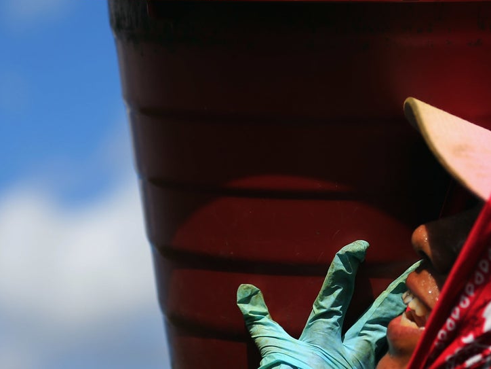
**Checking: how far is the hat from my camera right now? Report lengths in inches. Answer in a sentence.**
The camera sees the hat at a depth of 33.6 inches.

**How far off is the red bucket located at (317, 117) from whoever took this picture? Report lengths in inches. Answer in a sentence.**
Relative to the camera, the red bucket located at (317, 117) sits at a depth of 35.7 inches.

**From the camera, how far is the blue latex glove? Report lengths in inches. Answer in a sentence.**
In camera coordinates, the blue latex glove has a depth of 36.5 inches.

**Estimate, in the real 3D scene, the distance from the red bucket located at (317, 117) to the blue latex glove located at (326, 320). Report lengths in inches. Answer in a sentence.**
distance from the red bucket located at (317, 117) to the blue latex glove located at (326, 320) is roughly 5.3 inches

